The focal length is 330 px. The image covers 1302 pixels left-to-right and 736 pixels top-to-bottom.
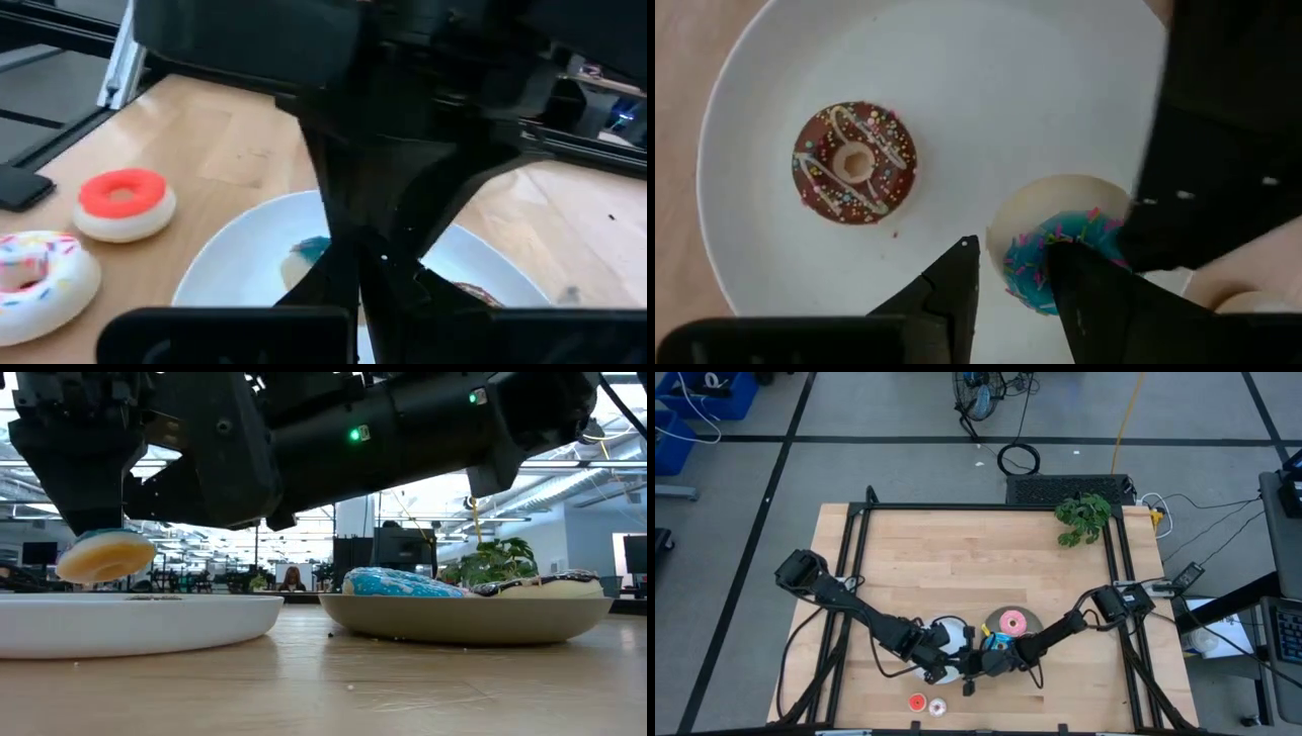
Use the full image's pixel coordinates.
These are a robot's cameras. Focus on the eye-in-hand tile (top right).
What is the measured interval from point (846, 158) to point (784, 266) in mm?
52

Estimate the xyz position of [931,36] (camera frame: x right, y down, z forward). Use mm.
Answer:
(-20, -61, 134)

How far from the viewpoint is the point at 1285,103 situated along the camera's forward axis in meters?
0.065

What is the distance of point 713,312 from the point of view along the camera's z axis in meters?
0.143

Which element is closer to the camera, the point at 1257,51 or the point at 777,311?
the point at 1257,51

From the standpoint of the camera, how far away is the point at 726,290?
121mm

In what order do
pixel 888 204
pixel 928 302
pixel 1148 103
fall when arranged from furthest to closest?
pixel 1148 103, pixel 888 204, pixel 928 302

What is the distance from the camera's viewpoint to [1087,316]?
0.076 metres

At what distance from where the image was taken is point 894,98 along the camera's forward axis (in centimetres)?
13.5

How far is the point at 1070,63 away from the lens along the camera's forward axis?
14.2 centimetres

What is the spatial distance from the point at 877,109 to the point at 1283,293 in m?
0.233

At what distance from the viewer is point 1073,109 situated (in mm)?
145

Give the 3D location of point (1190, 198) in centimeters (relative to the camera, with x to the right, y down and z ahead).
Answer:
(5.0, 0.3, 7.7)

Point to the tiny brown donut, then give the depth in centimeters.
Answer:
(853,161), 12.5 centimeters

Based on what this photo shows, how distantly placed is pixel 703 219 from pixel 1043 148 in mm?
134

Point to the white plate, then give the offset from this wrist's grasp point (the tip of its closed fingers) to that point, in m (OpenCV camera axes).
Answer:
[989, 61], offset (-0.007, -0.072, 0.030)

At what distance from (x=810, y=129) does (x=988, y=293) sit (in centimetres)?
9.8

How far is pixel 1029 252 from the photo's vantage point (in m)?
0.103
